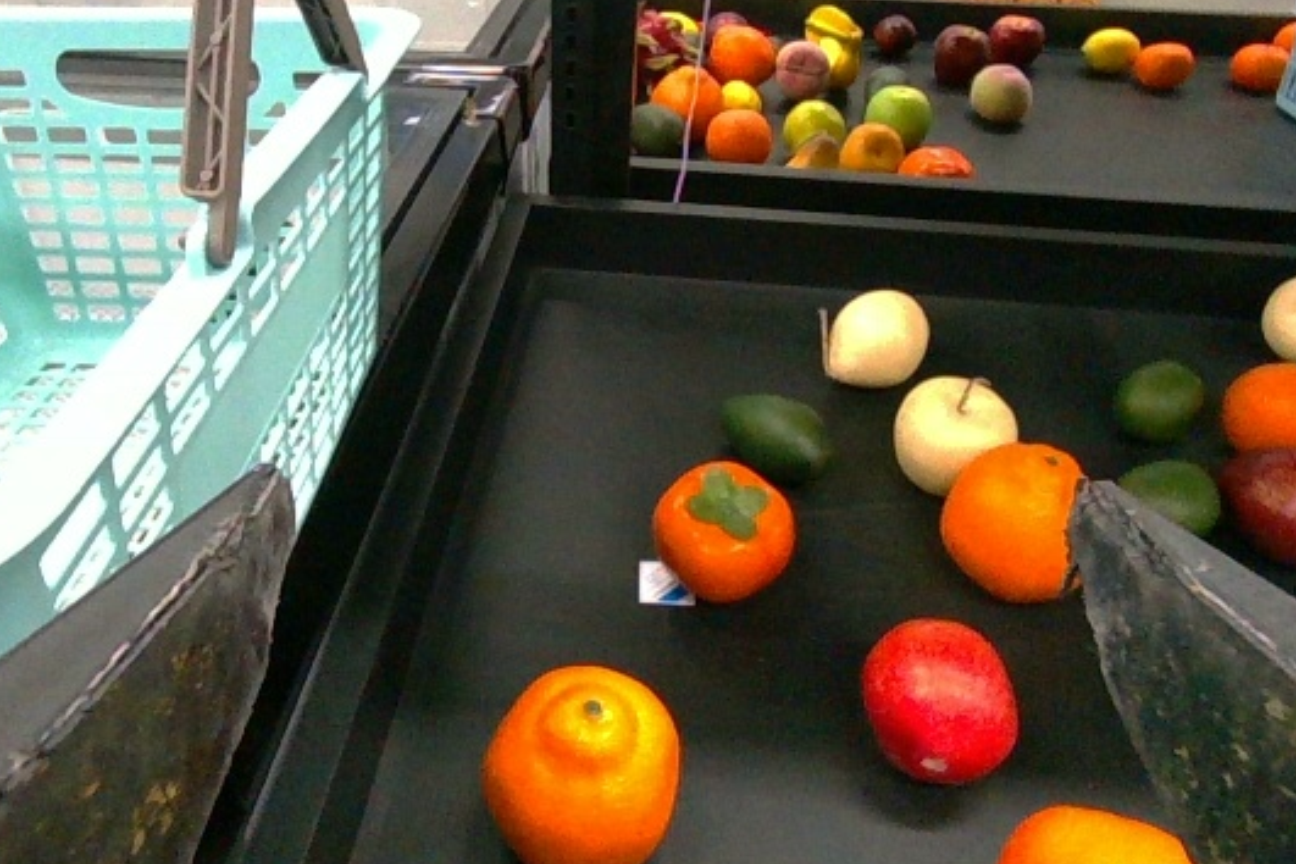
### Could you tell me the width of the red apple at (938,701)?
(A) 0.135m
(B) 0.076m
B

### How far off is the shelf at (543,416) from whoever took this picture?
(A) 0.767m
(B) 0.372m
A

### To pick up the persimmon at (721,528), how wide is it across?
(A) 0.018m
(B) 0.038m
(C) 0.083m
C

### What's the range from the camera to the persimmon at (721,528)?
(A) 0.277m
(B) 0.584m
B

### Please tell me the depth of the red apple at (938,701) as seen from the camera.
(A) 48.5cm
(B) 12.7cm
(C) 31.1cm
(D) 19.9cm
A

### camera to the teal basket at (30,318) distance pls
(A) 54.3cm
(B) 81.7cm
A

